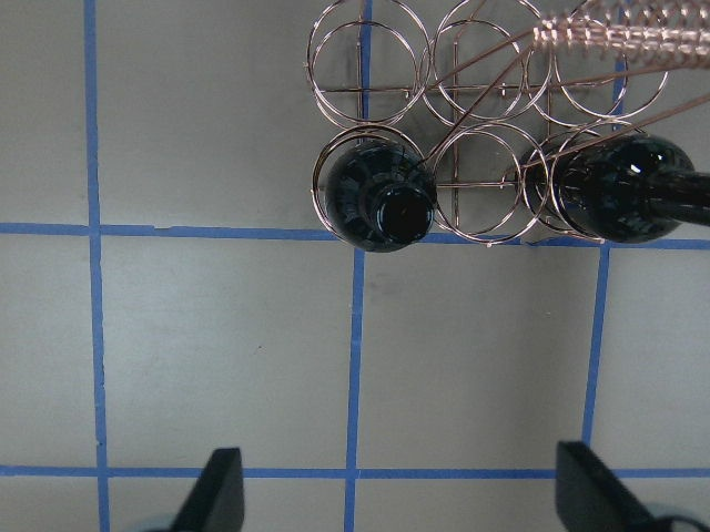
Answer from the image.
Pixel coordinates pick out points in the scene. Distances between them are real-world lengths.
**how far is it the spot at [506, 185] to the spot at [249, 421]**
33.5 centimetres

**Give me the depth of the spot at [405, 85].**
46.5 centimetres

**I'd like the distance from the camera to the spot at [506, 185].**
47.7 centimetres

**i need the depth for the spot at [3, 243]**
46.7 centimetres

